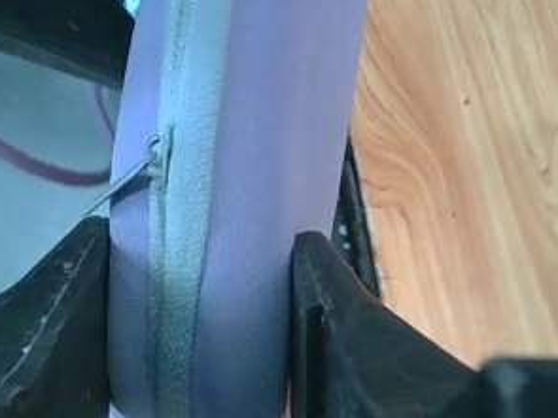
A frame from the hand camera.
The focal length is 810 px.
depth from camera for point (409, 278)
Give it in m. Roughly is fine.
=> 0.35 m
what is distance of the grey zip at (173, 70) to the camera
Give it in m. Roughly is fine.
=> 0.12 m
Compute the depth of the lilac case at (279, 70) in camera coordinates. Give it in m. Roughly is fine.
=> 0.12 m
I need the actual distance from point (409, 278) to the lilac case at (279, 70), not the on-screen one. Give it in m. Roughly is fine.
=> 0.24 m
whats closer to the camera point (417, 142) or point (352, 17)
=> point (352, 17)
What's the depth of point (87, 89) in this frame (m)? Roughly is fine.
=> 0.52 m
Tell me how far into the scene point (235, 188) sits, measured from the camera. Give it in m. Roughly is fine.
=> 0.12 m
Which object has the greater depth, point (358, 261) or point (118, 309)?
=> point (358, 261)
